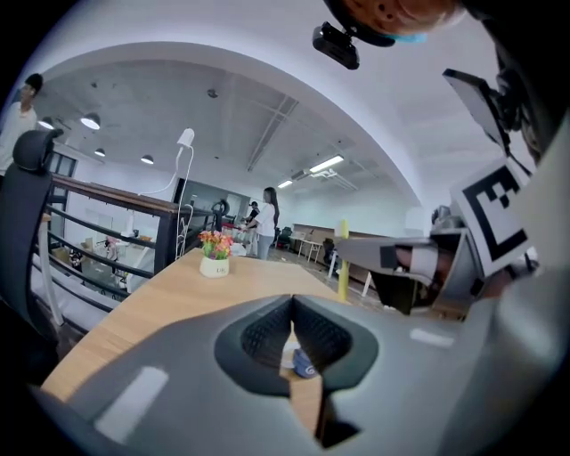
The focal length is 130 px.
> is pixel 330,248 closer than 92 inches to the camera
No.
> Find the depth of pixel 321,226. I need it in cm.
461 centimetres.
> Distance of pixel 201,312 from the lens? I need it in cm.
29 centimetres.
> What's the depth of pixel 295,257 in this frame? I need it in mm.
4556 millimetres.
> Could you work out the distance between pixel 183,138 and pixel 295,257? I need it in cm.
438 centimetres.
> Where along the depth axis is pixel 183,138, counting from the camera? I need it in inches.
21 inches.
